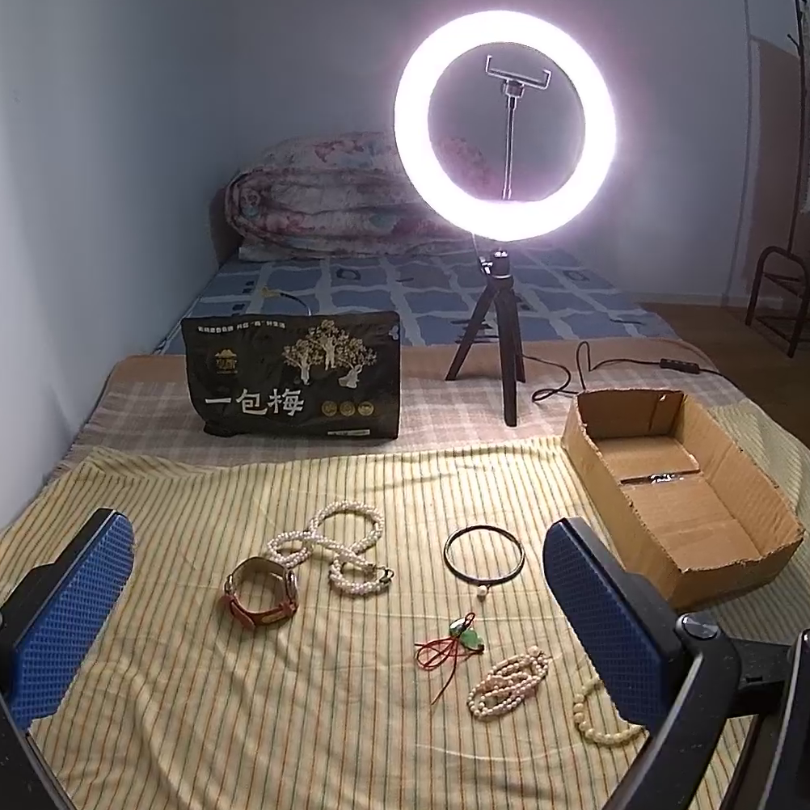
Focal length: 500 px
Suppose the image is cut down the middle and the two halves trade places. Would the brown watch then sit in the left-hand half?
no
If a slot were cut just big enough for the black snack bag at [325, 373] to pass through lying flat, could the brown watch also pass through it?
yes
